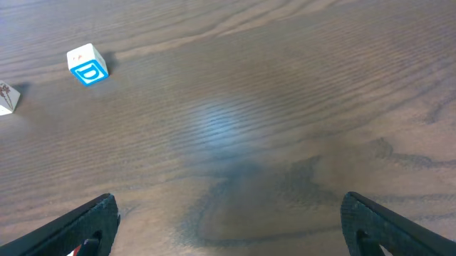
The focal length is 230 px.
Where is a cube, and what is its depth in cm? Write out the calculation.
Location: (87, 67)
Edge pixels: (79, 47), (94, 82)
Size in pixels = sqrt((94 - 79)^2 + (82 - 47)^2) = 38 px
True size: about 4.1 cm
Distance from the camera = focal length * true size / size in pixels = 230 * 4.1 / 38 = 24.8 cm
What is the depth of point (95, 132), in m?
0.236
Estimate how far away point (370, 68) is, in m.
0.232
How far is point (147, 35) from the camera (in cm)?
30.5
